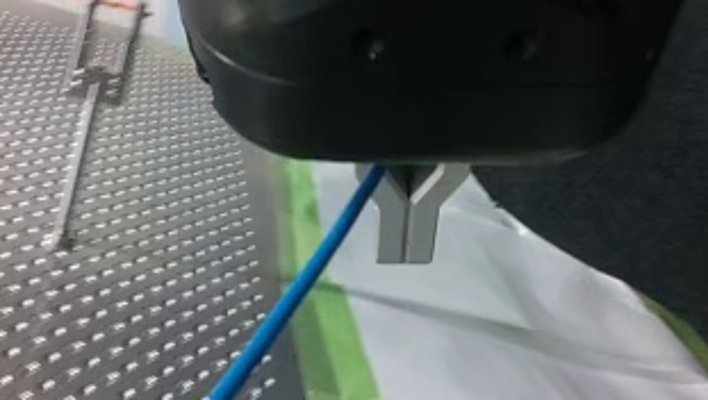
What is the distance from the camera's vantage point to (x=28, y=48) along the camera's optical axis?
0.69 m

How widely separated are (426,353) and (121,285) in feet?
0.71

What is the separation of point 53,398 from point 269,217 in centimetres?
26.2

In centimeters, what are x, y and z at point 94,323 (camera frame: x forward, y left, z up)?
(39.8, 14.9, -7.2)

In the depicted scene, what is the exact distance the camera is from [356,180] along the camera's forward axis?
715 millimetres

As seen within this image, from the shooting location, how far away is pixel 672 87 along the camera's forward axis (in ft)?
2.40

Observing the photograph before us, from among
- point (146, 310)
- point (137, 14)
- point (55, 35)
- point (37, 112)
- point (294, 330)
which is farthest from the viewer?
point (55, 35)

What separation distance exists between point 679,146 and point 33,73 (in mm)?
649

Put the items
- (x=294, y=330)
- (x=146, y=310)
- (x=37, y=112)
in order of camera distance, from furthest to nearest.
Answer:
(x=37, y=112) → (x=294, y=330) → (x=146, y=310)

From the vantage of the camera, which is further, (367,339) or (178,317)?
(367,339)

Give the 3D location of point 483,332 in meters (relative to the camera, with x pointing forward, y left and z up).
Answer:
(0.562, -0.106, -0.109)

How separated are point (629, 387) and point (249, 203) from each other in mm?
359

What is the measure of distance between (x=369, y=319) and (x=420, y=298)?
0.236 feet

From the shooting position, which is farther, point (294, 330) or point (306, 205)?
point (306, 205)

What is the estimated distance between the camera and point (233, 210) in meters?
0.57

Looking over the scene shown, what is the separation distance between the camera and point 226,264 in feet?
1.63

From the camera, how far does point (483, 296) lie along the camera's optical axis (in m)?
0.62

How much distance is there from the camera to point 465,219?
791mm

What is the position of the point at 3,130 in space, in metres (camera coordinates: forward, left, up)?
(0.540, 0.272, 0.054)

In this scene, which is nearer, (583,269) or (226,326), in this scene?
(226,326)

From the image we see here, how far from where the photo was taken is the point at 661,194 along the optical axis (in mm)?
748

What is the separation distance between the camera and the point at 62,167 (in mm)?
527

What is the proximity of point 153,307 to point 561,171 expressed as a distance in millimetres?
549
